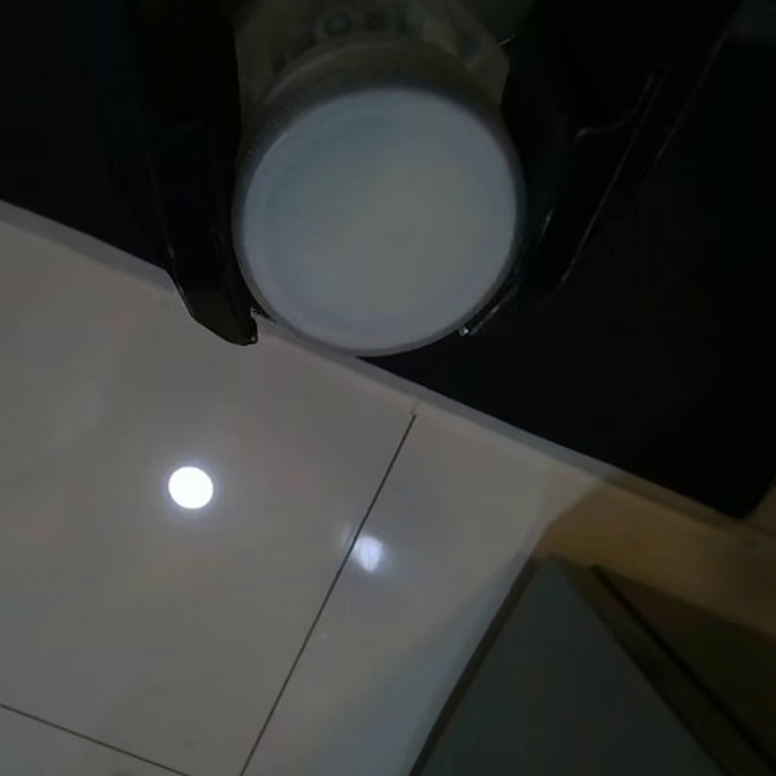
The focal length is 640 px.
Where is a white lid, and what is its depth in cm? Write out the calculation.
Pixel: (379, 206)
Edge pixels: (240, 212), (516, 227)
Apparent size = sqrt((516 - 240)^2 + (227 - 212)^2) = 276 px
Actual size ≈ 3.1 cm
Distance from the camera = focal length * actual size / apparent size = 640 * 3.1 / 276 = 7.2 cm
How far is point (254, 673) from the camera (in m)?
0.84
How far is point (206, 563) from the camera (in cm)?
80.6
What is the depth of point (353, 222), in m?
0.07
